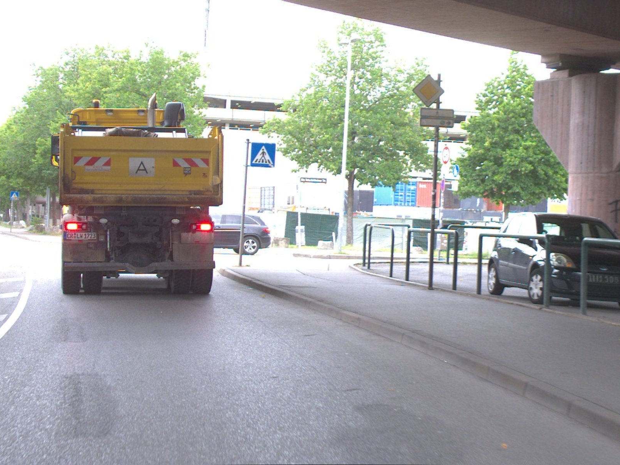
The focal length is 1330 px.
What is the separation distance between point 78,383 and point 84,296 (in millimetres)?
10292

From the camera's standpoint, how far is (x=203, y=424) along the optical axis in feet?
30.5

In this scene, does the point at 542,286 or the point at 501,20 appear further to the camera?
the point at 501,20

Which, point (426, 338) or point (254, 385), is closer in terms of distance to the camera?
point (254, 385)

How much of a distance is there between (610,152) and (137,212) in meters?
11.0

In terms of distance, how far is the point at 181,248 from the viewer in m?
21.1

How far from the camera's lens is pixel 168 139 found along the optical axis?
25.6 metres

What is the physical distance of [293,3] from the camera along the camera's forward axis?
83.3 ft

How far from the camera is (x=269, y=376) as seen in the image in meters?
11.8

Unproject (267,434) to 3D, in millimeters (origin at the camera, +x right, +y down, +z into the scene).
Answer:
(-284, 1335, 8824)

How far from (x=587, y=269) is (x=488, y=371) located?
8486 mm

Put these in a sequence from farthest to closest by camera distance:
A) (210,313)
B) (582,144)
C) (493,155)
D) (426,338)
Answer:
1. (493,155)
2. (582,144)
3. (210,313)
4. (426,338)

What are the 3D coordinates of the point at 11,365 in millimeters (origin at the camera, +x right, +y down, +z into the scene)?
(-2771, 1225, 12367)

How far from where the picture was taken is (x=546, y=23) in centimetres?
2437

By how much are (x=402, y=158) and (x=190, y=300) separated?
1737 inches

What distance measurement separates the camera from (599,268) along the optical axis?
1771 cm

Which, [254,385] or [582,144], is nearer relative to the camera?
[254,385]

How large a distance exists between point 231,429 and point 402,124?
5387cm

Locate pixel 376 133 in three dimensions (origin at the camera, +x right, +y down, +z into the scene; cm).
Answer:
(311, -461, 6212)

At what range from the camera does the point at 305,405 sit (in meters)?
10.3

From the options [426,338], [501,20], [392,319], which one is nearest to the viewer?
[426,338]

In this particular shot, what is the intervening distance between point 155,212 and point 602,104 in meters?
10.9

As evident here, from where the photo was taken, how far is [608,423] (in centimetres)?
879
